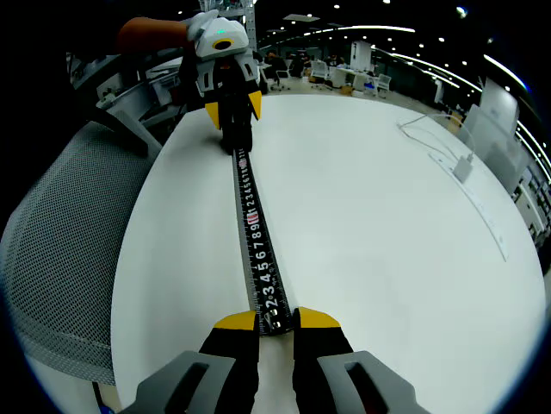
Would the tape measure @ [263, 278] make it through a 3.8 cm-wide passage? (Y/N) Y
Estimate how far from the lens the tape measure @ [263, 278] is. around 13.5 cm
